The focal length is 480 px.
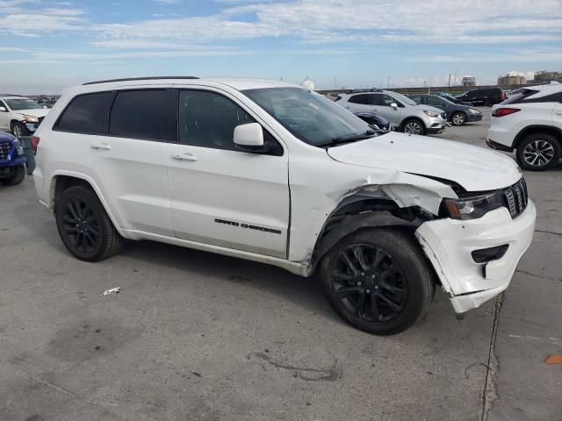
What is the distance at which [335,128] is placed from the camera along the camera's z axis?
405cm

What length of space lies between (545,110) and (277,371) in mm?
8338

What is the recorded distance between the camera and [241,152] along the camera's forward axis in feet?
12.3

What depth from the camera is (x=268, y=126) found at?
3.69 metres

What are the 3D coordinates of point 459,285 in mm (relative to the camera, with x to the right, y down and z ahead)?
(1140, 479, 3090)

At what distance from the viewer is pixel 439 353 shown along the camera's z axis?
10.6ft

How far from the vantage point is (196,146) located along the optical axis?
156 inches

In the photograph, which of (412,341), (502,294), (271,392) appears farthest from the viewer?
(502,294)

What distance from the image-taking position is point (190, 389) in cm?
289

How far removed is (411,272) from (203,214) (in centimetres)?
174

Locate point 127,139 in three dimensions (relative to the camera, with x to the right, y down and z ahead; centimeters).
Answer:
(-138, -64, 436)

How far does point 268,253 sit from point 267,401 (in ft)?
4.12

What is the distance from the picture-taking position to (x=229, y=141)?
3.85 metres

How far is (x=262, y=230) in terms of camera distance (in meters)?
3.72

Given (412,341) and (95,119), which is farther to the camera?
(95,119)

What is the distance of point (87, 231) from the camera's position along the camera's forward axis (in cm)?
486

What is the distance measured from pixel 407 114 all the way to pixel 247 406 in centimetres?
1516

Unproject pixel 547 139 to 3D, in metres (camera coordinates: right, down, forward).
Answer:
(5.06, -1.36, 9.20)

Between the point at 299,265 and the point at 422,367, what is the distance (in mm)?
1120

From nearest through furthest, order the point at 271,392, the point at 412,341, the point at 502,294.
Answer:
the point at 271,392
the point at 412,341
the point at 502,294

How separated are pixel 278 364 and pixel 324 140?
66.3 inches

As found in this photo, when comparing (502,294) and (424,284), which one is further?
(502,294)
